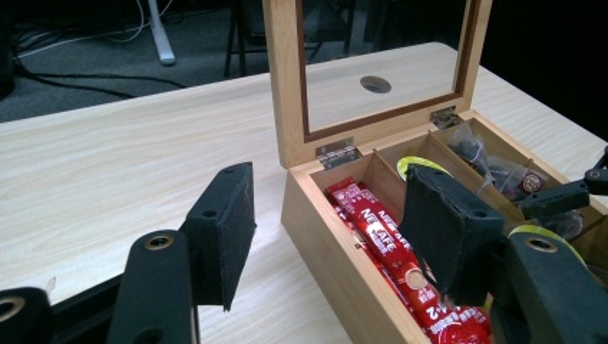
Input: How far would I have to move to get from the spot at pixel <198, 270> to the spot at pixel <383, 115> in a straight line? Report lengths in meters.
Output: Somewhere around 0.24 metres.
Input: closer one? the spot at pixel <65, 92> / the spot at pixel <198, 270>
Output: The spot at pixel <198, 270> is closer.
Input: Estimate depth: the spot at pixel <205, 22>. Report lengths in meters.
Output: Roughly 1.98 metres from the viewpoint.
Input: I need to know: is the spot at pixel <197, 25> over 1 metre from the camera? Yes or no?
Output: Yes
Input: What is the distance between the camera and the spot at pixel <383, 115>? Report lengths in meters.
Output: It's about 0.28 metres away.
